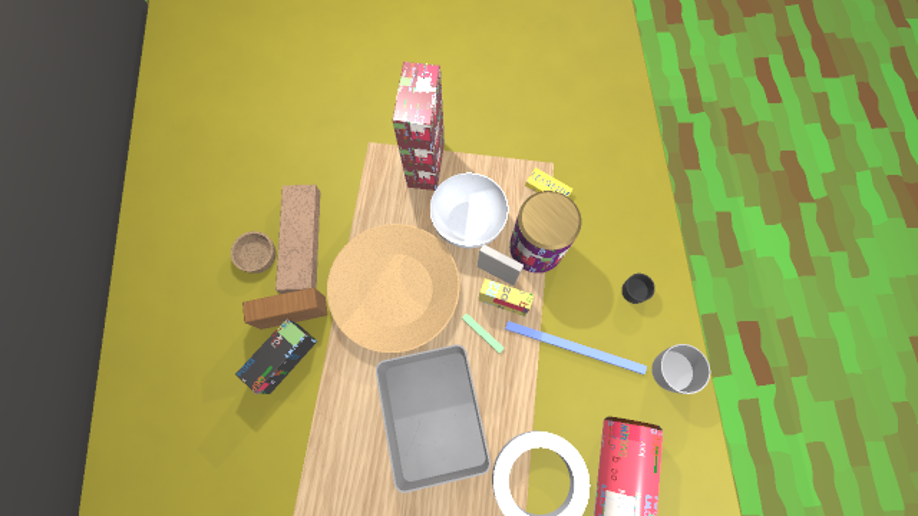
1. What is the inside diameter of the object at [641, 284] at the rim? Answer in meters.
0.034
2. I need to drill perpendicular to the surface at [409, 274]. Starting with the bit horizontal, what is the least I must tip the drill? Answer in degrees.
90
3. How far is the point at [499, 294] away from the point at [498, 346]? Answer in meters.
0.073
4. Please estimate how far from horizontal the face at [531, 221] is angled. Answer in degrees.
1
